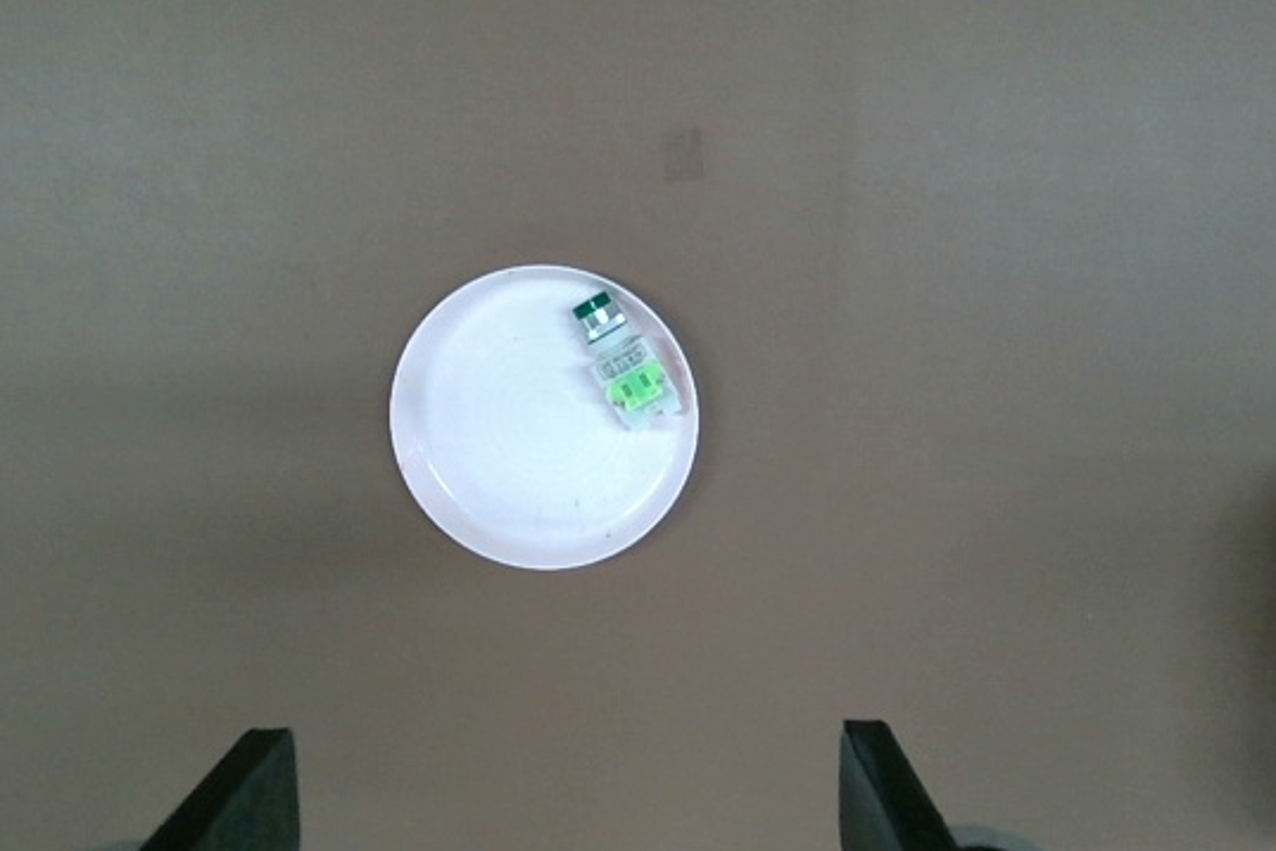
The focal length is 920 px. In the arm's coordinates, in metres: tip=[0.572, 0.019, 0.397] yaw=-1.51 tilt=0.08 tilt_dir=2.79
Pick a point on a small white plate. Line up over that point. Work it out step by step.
Small white plate: pixel (512, 445)
Where the gripper would land: (635, 399)
Gap right in the picture ~ -0.078 m
Gap up in the picture ~ -0.032 m
Picture right, in the arm's axes = (cos(yaw), sin(yaw)) = (cos(-1.51), sin(-1.51)) = (0.061, -0.998)
Picture up, in the arm's axes = (-sin(yaw), cos(yaw)) = (0.998, 0.061)
Move = gap right * picture right + gap up * picture up = -0.078 * (0.061, -0.998) + (-0.032) * (0.998, 0.061) = (-0.037, 0.076) m
New position = tip + move = (0.572, 0.019) + (-0.037, 0.076) = (0.535, 0.095) m
Length of the move = sqrt((-0.037)**2 + 0.076**2) = 0.085 m
Already lined up (within 0.02 m)? 0.085 >= 0.02, so no
